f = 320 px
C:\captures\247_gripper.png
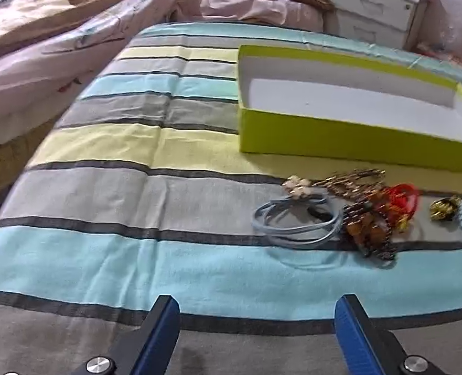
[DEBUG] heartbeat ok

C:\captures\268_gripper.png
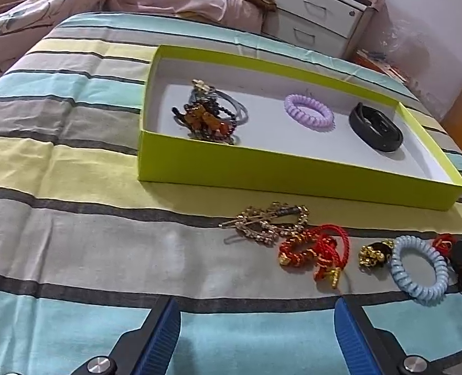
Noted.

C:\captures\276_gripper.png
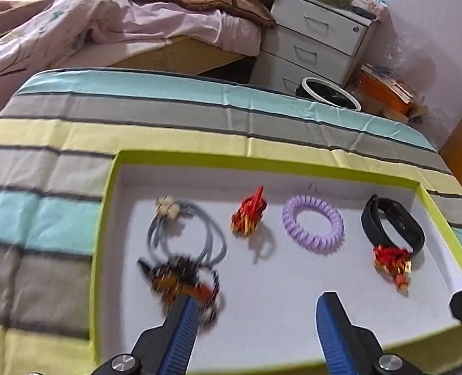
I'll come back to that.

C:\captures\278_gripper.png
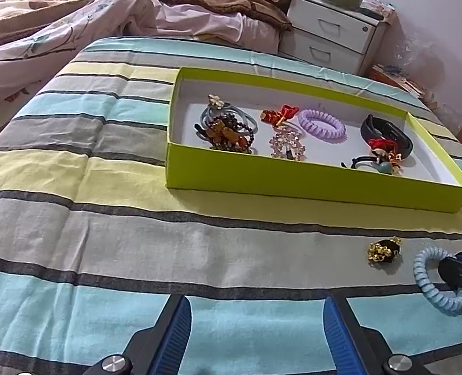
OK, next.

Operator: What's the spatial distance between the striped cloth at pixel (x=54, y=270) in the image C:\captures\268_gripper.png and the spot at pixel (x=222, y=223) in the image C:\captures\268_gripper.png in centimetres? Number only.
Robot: 9.5
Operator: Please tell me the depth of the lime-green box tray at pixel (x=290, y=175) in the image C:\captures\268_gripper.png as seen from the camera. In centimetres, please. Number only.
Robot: 20.0
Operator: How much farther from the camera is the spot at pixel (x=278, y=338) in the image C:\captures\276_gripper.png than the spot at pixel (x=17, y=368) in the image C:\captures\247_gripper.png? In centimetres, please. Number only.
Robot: 6.7
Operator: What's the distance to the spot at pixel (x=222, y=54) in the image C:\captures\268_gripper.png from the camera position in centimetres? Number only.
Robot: 29.0
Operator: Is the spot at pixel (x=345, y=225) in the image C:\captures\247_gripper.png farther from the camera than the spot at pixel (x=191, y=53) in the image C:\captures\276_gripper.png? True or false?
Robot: False
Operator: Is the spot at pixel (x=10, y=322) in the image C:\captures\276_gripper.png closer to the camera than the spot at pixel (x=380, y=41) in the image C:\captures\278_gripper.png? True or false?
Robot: True
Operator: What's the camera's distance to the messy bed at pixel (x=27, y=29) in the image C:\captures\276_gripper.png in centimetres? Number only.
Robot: 49.9
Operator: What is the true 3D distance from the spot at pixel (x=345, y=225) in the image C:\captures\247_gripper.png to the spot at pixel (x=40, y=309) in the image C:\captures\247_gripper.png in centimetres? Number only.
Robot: 16.5
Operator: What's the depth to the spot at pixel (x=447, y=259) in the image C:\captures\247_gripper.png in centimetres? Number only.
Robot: 16.8
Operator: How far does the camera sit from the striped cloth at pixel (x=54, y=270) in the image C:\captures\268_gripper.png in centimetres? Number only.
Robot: 13.3
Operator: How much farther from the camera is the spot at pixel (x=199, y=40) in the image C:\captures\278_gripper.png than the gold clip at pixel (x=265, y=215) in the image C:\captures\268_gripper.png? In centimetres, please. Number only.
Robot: 81.2
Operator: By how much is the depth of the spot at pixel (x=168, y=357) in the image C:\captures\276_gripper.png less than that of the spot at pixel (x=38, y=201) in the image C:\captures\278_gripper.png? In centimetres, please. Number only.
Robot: 10.1
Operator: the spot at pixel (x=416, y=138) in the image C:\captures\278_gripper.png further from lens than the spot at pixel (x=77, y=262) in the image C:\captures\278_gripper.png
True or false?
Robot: True
